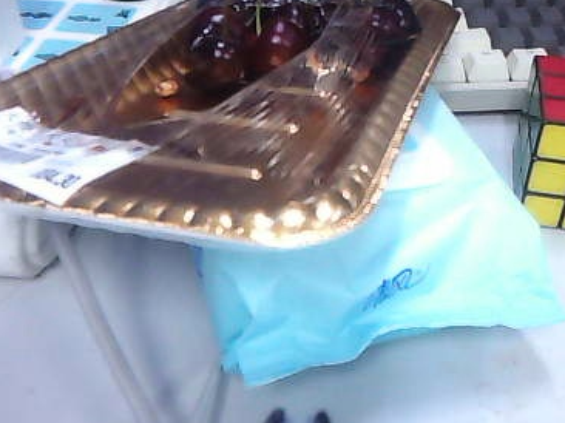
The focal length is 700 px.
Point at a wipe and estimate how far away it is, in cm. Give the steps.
Position in the image: (449, 250)
Endpoints: (204, 284), (517, 200)
Apparent size = √((517 - 204)² + (284 - 200)²) = 324 px
True size ≈ 11.3 cm
Distance from the camera = focal length · true size / apparent size = 700 · 11.3 / 324 = 24.4 cm
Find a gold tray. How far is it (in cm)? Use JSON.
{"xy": [281, 165], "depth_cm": 19.0}
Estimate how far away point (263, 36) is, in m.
0.29
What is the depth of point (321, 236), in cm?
15.6
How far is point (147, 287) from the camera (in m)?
0.27
